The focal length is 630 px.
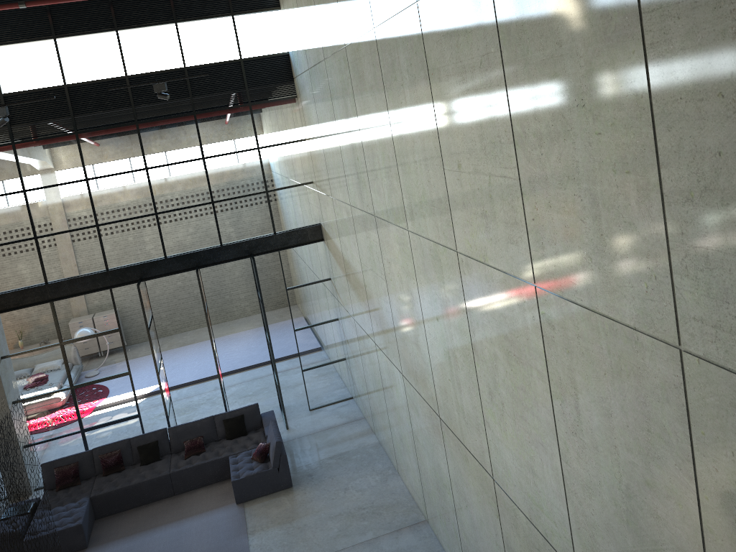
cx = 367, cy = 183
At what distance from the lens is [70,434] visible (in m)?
12.0

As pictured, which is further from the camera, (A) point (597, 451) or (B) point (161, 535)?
(B) point (161, 535)

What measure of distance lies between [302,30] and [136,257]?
5.40 metres

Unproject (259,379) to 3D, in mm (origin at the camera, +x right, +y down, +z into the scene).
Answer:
(-2637, 4761, 15377)

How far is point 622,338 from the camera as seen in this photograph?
3.59m

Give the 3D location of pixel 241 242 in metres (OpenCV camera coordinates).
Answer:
(-2.52, 1.17, 12.53)

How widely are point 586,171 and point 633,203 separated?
0.41 m

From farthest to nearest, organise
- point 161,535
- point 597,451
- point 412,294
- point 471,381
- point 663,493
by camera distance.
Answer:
point 161,535, point 412,294, point 471,381, point 597,451, point 663,493

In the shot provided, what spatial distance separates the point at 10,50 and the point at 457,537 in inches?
422

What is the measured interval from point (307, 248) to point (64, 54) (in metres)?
5.86

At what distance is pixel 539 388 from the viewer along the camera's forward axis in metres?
4.75

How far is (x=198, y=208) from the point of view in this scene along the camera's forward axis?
40.6 ft

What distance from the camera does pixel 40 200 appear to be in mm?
11639

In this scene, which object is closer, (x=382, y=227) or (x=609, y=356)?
(x=609, y=356)

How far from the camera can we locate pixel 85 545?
9.87 m

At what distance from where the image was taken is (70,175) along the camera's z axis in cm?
1174

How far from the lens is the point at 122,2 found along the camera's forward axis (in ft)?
38.6

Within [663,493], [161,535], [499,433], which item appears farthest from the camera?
[161,535]

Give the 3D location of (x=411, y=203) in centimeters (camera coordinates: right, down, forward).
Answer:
(47, 21, 688)

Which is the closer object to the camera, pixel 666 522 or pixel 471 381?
pixel 666 522

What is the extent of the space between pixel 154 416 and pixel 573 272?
12.9 m

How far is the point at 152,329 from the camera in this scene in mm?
12381

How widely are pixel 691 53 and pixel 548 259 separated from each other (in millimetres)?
1874
